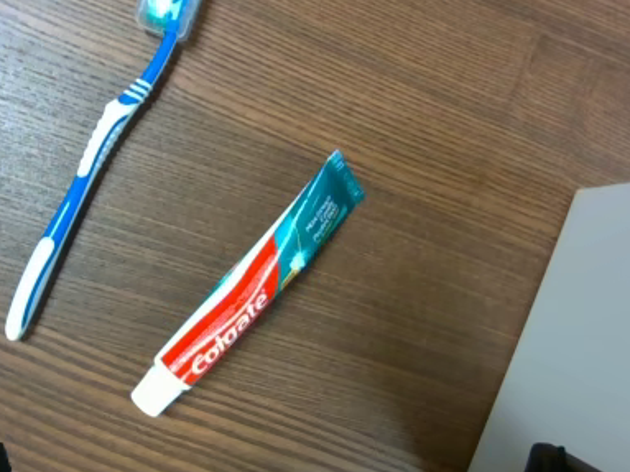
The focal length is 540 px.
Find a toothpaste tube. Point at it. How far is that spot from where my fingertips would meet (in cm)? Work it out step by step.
Where the fingertips would meet: pixel (264, 470), depth ≈ 9.5 cm
Toothpaste tube: pixel (252, 285), depth ≈ 23.5 cm
Forward = object depth - fingertip depth = 23.5 - 9.5 = 14.0 cm
Right of the fingertips ≈ -0.6 cm
Down from the fingertips ≈ -3.2 cm
Straight-line distance = √(forward² + right² + down²) = √(14.0² + (-0.6)² + (-3.2)²) = 14.4 cm
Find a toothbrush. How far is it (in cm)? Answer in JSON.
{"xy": [166, 7], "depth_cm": 23.0}
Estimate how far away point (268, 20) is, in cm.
24.7
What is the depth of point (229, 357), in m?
0.256
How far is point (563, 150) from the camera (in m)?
0.270
